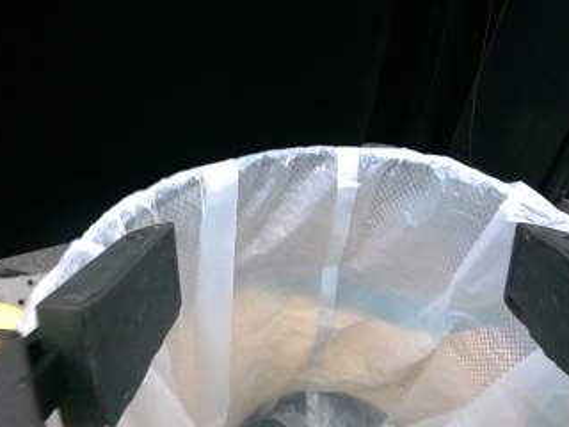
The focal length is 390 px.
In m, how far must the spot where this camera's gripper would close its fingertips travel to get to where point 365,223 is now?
0.13

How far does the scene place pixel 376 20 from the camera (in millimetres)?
1304

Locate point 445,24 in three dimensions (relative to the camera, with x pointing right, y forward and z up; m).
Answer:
(0.563, 1.313, 0.663)

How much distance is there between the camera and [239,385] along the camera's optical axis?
29.6cm

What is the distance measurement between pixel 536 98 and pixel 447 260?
1.49 m

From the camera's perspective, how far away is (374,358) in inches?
11.47

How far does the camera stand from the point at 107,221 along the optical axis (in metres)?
0.17

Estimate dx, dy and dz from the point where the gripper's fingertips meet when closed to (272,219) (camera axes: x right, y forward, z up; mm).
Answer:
(-22, 119, 5)

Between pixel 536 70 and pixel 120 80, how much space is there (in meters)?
1.36

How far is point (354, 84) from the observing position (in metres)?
1.42

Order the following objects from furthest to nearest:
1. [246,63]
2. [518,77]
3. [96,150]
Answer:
[518,77]
[246,63]
[96,150]

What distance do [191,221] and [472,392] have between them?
198 mm

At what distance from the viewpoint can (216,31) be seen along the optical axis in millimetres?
1048

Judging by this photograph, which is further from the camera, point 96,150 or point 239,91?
point 239,91

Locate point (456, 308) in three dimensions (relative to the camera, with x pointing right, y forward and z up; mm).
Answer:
(104, 227, -58)

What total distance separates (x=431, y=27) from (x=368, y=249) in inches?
55.96

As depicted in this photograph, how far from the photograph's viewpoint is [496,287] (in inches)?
7.74

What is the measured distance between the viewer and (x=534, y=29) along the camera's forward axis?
1258 mm

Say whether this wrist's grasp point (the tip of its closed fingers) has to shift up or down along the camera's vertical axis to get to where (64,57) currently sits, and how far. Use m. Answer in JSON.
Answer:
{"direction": "up", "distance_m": 0.361}

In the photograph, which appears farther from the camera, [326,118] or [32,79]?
[326,118]

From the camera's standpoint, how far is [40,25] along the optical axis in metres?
0.84

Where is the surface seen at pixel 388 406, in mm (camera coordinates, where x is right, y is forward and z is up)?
(86, 311, -159)

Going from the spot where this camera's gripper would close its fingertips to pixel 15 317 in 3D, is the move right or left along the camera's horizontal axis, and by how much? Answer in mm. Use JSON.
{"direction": "left", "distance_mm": 158}

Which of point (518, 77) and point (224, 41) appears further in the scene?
point (518, 77)

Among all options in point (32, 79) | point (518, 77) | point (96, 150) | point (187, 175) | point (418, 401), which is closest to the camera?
point (187, 175)

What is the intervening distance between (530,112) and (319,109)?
806 millimetres

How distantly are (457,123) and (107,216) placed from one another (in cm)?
167.7
